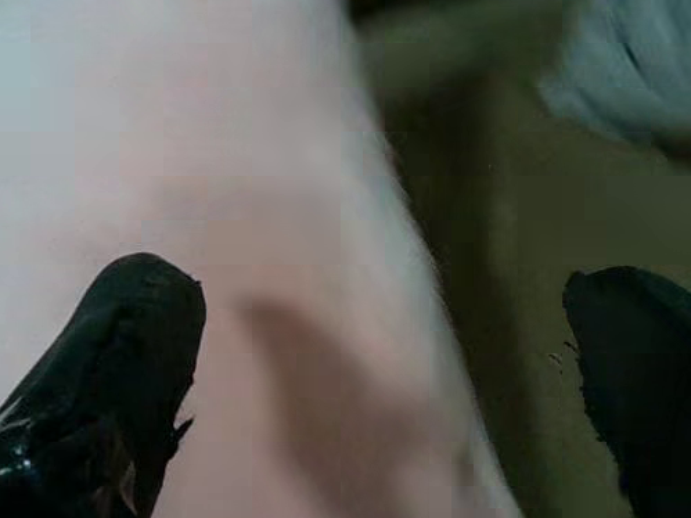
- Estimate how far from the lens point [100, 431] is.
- 6.4 cm
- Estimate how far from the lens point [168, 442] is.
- 7.7 cm
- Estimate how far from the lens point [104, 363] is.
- 6.7 cm
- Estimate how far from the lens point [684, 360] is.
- 7.3 cm
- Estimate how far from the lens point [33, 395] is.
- 6.2 cm
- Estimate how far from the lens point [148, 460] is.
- 7.2 cm
